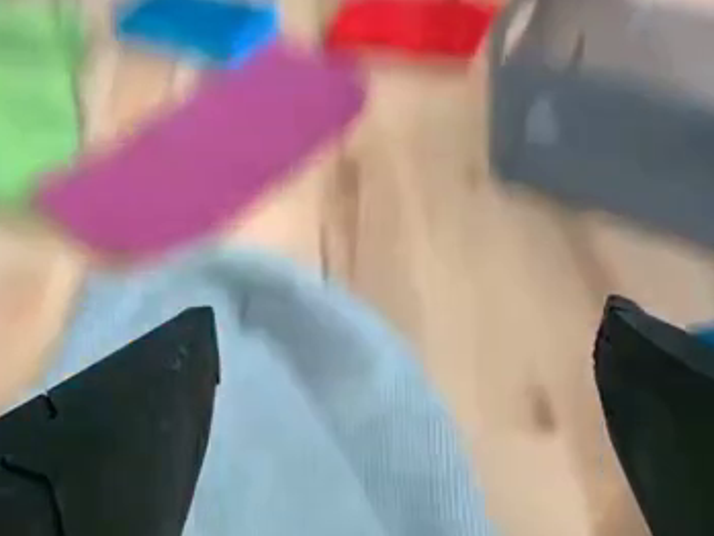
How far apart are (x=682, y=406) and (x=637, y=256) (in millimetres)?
257

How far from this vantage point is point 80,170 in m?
0.36

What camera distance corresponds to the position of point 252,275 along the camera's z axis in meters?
0.27

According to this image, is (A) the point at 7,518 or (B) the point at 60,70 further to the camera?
(B) the point at 60,70

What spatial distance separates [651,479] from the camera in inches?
3.59

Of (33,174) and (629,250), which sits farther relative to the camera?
(33,174)

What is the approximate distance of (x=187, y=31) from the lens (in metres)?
0.44

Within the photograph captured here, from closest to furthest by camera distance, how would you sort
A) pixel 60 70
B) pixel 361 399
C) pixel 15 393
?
pixel 361 399
pixel 15 393
pixel 60 70

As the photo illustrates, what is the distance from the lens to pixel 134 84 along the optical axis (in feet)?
1.39

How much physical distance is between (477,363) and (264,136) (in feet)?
0.60

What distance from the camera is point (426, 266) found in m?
0.32

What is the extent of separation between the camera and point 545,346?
0.955 feet

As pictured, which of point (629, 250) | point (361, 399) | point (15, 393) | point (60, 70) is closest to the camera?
point (361, 399)

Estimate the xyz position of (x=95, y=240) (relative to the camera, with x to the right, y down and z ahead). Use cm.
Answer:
(-13.0, -1.4, 33.2)

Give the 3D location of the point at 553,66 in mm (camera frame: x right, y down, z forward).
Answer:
(87, -89, 290)

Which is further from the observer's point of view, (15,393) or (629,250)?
(629,250)

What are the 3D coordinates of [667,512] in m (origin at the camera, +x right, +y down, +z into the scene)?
(0.040, 0.032, 0.088)

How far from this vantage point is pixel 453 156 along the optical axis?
0.37 m

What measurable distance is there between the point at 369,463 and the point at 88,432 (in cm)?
18.1

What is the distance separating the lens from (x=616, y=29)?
377 millimetres

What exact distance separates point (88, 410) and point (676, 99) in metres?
0.27

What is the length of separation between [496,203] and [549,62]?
0.270 feet

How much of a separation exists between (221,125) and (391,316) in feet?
0.54
